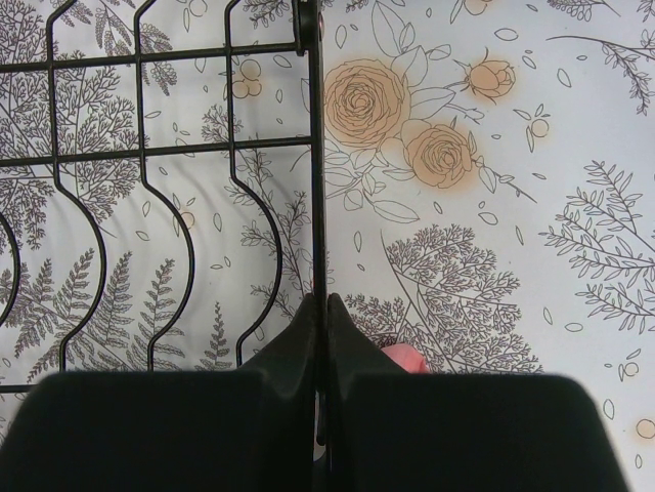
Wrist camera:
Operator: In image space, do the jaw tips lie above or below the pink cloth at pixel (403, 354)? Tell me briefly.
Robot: The jaw tips appear above the pink cloth at pixel (403, 354) in the photo.
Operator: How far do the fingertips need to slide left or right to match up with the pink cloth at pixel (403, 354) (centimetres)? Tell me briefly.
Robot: Approximately 3.2 centimetres right.
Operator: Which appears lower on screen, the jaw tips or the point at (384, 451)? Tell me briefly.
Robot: In the camera image, the point at (384, 451) appears lower than the jaw tips.
